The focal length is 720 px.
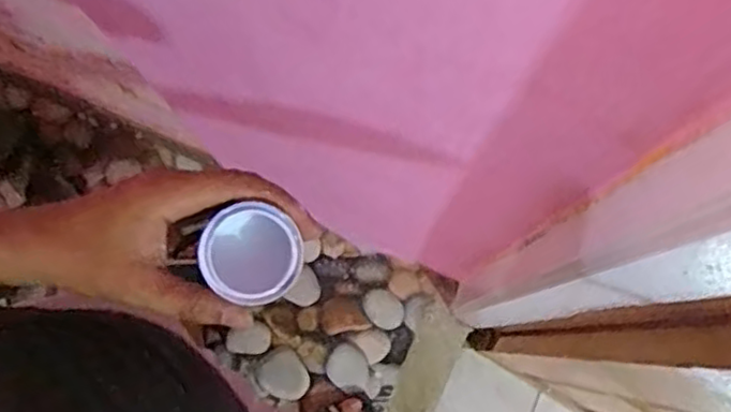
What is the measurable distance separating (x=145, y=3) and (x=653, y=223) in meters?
0.452

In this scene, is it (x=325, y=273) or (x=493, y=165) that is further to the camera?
(x=325, y=273)

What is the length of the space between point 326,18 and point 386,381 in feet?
3.430

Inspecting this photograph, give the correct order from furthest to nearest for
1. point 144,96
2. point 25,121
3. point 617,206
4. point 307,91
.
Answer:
point 25,121 > point 144,96 > point 307,91 > point 617,206

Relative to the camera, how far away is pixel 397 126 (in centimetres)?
61.0

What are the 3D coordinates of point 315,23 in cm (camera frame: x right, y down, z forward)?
(-3.1, -11.5, 45.5)

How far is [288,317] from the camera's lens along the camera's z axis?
55.81 inches

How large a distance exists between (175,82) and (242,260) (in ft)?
1.327

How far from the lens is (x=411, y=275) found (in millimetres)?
1445

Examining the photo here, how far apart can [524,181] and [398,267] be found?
2.816ft

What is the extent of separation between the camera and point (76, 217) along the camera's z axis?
40.6 centimetres

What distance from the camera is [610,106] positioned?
1.307 ft

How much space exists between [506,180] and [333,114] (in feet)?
0.545

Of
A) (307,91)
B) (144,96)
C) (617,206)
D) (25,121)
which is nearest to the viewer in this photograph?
(617,206)

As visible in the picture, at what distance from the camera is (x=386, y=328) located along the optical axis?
1405 mm

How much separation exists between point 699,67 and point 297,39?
271 mm

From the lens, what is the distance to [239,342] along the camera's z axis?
141.0 centimetres

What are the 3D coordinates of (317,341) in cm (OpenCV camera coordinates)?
(-9.3, 26.3, 140.3)

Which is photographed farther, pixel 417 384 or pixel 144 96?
pixel 417 384

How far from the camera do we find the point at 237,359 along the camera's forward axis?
139.9cm

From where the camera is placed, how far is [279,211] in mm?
410

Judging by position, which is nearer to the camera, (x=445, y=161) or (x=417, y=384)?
(x=445, y=161)

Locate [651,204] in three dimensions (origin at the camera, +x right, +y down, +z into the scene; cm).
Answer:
(16.1, -0.1, 40.7)
